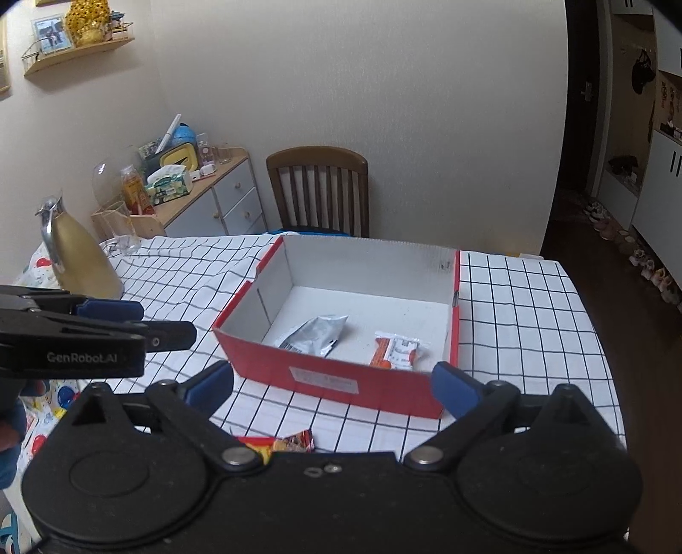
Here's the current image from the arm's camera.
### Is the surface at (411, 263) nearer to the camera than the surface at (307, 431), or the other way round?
surface at (307, 431)

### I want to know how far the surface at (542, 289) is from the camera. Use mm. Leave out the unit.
489

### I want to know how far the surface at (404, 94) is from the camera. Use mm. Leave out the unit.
961

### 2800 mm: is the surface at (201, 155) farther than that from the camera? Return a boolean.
False

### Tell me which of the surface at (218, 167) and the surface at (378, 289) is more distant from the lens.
surface at (218, 167)

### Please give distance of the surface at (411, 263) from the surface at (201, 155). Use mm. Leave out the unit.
1085

